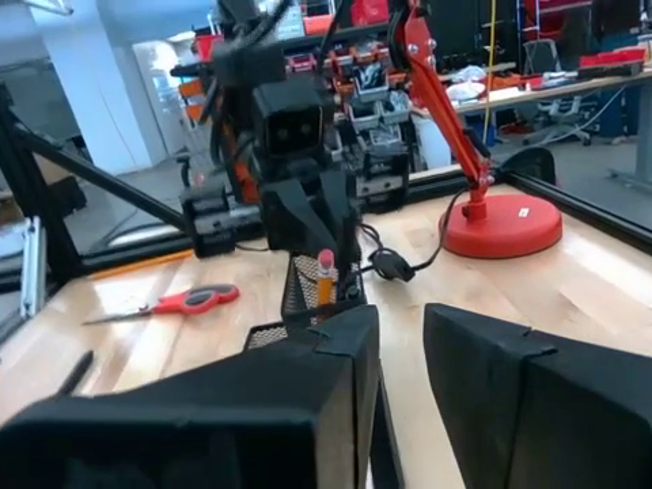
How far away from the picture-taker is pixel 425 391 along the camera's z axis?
1.063 feet

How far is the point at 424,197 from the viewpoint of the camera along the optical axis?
28.29 inches

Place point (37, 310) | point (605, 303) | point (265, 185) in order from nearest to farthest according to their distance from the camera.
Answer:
point (265, 185)
point (605, 303)
point (37, 310)

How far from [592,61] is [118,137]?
405.2cm

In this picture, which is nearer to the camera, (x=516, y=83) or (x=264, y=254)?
(x=264, y=254)

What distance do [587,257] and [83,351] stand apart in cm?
55.4

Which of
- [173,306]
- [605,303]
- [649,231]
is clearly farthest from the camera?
[173,306]

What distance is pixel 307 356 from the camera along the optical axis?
0.202 feet

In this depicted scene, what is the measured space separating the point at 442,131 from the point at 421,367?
242 mm

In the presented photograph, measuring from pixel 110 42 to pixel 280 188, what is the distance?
15.700 ft

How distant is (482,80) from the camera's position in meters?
2.339

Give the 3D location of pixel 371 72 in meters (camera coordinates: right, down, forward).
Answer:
(0.221, -0.824, 2.096)

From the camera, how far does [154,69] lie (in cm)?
428.3

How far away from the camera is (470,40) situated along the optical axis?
4.150 metres

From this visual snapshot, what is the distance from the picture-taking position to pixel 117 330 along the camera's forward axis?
1.725ft

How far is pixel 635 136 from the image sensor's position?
3242 millimetres

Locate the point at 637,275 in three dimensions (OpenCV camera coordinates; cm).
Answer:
(29.9, 2.9, 39.9)

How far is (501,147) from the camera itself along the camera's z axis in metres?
3.703

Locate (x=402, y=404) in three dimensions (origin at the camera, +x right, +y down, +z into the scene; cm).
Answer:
(5.7, 11.7, 31.8)

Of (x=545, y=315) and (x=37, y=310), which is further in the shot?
(x=37, y=310)

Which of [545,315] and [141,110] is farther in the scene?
[141,110]

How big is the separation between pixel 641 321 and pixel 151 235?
737 mm

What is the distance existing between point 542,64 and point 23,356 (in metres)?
3.752
